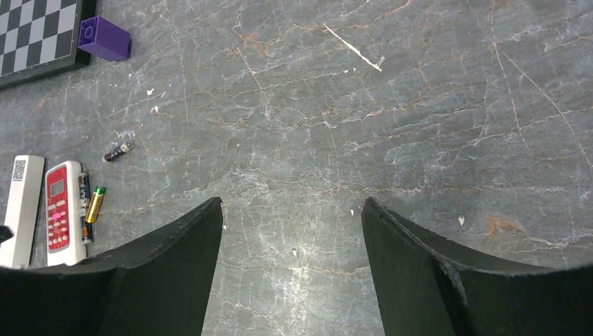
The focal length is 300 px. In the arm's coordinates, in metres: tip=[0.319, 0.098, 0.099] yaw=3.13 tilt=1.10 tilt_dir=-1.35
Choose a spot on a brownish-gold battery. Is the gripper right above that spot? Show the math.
Brownish-gold battery: at (99, 190)
Going straight down, the gripper lands at: (342, 208)
Offset right in the picture ≈ -0.285 m
Offset up in the picture ≈ 0.025 m
Picture right, in the arm's axes = (cos(yaw), sin(yaw)) = (cos(3.13), sin(3.13)) = (-1.000, 0.012)
Picture up, in the arm's axes = (-sin(yaw), cos(yaw)) = (-0.012, -1.000)
Move = offset right * picture right + offset up * picture up = -0.285 * (-1.000, 0.012) + 0.025 * (-0.012, -1.000) = (0.285, -0.028) m
New position = tip + move = (0.319, 0.098) + (0.285, -0.028) = (0.604, 0.070) m
Length of the move = sqrt(0.285^2 + (-0.028)^2) = 0.286 m
Lined up (within 0.02 m)? 0.286 >= 0.02, so no
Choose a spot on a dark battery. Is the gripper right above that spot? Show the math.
Dark battery: at (118, 152)
Going straight down, the gripper lands at: (342, 208)
Offset right in the picture ≈ -0.255 m
Offset up in the picture ≈ 0.067 m
Picture right, in the arm's axes = (cos(yaw), sin(yaw)) = (cos(3.13), sin(3.13)) = (-1.000, 0.012)
Picture up, in the arm's axes = (-sin(yaw), cos(yaw)) = (-0.012, -1.000)
Move = offset right * picture right + offset up * picture up = -0.255 * (-1.000, 0.012) + 0.067 * (-0.012, -1.000) = (0.254, -0.070) m
New position = tip + move = (0.319, 0.098) + (0.254, -0.070) = (0.573, 0.028) m
Length of the move = sqrt(0.254^2 + (-0.070)^2) = 0.263 m
Lined up (within 0.02 m)? 0.263 >= 0.02, so no
